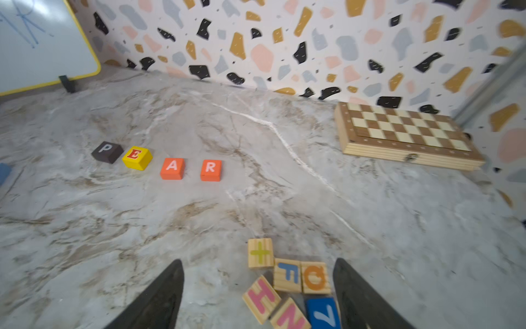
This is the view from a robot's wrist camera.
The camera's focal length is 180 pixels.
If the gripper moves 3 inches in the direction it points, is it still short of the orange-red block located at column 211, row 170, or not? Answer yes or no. yes
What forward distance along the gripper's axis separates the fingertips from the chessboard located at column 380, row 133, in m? 0.270 metres in the pointing direction.
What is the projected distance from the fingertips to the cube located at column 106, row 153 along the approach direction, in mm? About 202 millimetres along the axis.
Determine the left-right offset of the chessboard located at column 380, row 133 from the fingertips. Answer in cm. I'd say 22.5 centimetres right.
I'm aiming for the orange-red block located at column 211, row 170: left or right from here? Easy: left.
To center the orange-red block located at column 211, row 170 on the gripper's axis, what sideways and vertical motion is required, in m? The alignment correction needed for the orange-red block located at column 211, row 170 in gripper coordinates is 0.077 metres left and 0.049 metres down.
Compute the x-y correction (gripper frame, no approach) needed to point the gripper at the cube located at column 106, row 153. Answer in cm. The in-plane displacement from the gripper axis to the cube located at column 106, row 153 amounts to 24.3 centimetres left and 2.9 centimetres down.
